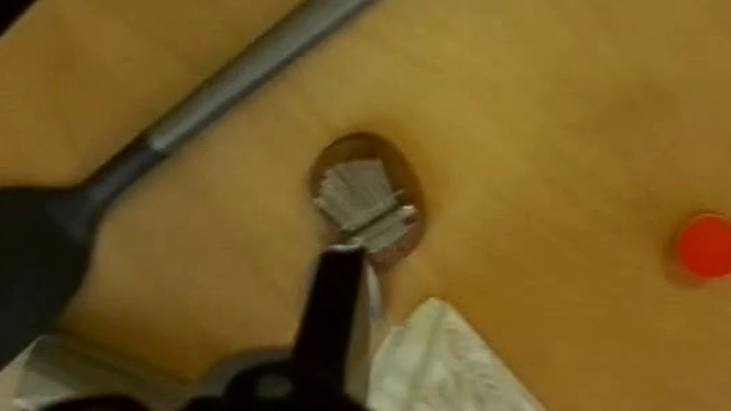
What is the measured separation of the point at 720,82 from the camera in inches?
18.73

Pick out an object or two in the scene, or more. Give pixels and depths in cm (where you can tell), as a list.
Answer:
- red disc (709,246): 48.3 cm
- spatula (121,168)

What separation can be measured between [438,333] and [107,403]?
1.352 ft

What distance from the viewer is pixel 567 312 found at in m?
0.515

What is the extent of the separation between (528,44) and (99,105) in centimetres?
23.1

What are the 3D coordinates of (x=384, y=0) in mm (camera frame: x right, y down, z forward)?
(10, -103, 498)

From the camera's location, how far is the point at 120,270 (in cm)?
56.2

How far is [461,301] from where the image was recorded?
0.523 m

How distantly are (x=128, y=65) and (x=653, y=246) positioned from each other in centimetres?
29.1

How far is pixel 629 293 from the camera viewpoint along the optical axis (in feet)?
1.661

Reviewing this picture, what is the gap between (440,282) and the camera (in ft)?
1.716

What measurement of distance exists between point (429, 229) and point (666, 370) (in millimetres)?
144

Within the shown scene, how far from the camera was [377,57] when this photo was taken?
51.0 centimetres

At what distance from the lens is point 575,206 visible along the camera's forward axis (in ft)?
1.650

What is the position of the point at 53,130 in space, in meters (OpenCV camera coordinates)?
(-0.167, -0.041, 0.553)
